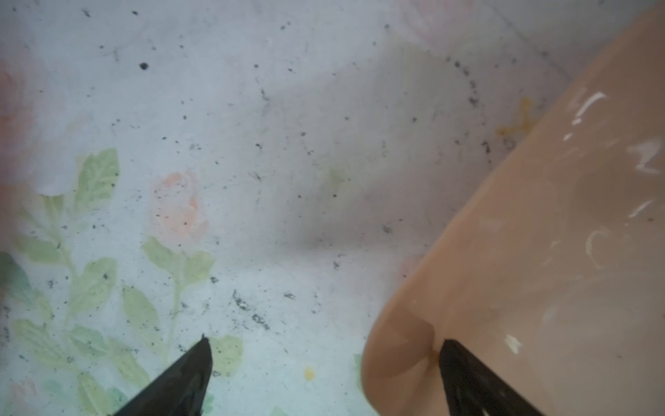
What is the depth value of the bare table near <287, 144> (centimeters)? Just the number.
13.2
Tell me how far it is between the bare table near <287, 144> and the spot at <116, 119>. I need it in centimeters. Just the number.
11.5
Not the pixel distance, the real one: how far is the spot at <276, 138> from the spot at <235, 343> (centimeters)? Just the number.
12.5
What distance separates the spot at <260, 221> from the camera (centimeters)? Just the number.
14.1
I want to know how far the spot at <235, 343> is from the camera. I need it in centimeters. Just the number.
15.4
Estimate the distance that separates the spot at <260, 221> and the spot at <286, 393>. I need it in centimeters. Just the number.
10.7
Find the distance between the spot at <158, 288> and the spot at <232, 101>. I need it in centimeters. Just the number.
12.6
